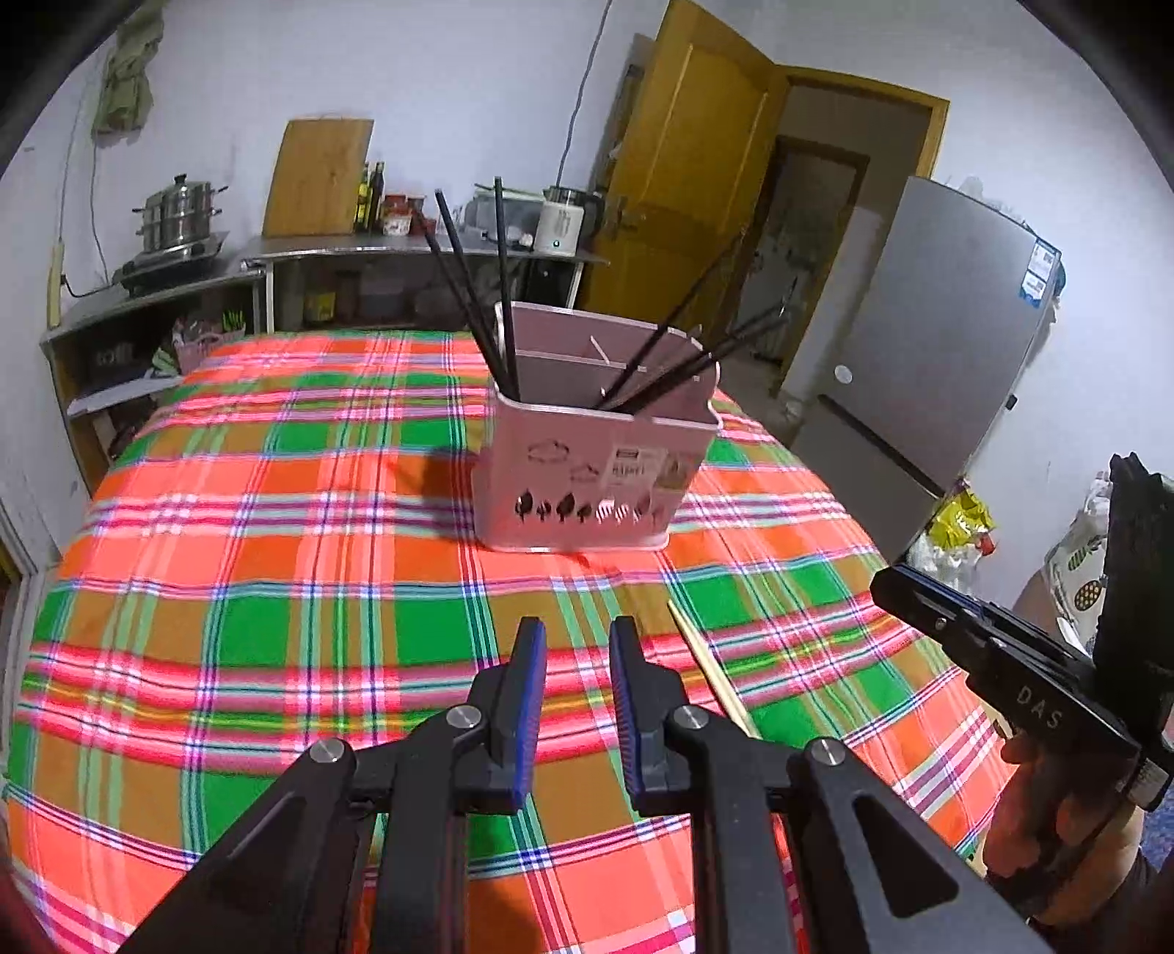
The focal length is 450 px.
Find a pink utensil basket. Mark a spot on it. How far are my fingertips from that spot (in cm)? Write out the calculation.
Where the fingertips would meet: at (581, 630), depth ≈ 13.1 cm
Pink utensil basket: at (564, 478), depth ≈ 27.9 cm
Ahead = object depth - fingertip depth = 27.9 - 13.1 = 14.8 cm
Right of the fingertips ≈ -1.1 cm
Down from the fingertips ≈ -5.6 cm
Total distance = √(ahead² + right² + down²) = √(14.8² + (-1.1)² + (-5.6)²) = 15.9 cm
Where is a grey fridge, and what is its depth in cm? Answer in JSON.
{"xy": [927, 365], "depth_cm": 87.1}
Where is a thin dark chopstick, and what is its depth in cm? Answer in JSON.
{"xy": [507, 336], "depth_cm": 24.7}
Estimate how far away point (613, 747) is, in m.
0.213
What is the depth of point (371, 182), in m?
1.106
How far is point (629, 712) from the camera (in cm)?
8.2
